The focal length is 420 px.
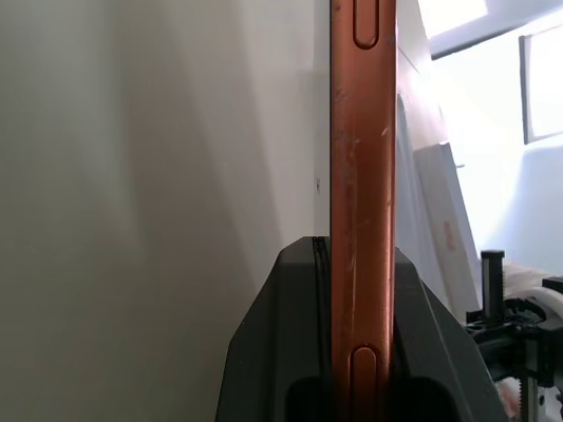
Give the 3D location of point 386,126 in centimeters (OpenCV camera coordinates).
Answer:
(1.5, -1.2, 6.1)

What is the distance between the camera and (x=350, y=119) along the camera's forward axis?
61 millimetres

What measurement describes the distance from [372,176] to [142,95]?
91 mm

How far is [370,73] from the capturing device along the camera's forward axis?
61mm

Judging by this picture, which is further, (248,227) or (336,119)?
(248,227)

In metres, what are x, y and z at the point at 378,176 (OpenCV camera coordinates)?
(0.014, -0.005, 0.060)

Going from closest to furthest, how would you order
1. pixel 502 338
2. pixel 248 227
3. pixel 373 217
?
pixel 373 217 → pixel 248 227 → pixel 502 338

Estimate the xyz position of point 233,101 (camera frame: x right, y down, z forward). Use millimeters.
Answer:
(-19, -45, 171)

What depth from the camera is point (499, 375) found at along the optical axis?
0.254 m

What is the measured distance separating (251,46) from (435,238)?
0.291 m

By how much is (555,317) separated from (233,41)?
0.810ft

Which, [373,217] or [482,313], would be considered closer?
[373,217]

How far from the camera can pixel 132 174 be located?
0.114m

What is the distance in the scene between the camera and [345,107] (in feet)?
0.200

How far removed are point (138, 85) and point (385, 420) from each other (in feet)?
0.365

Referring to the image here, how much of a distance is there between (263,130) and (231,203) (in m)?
0.049

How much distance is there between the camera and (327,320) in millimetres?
66

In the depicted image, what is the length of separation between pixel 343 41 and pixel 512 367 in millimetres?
265

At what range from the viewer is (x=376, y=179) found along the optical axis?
60mm

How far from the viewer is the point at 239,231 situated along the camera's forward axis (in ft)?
0.497

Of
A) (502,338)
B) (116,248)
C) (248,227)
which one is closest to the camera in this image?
(116,248)

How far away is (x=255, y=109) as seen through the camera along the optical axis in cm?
18.4
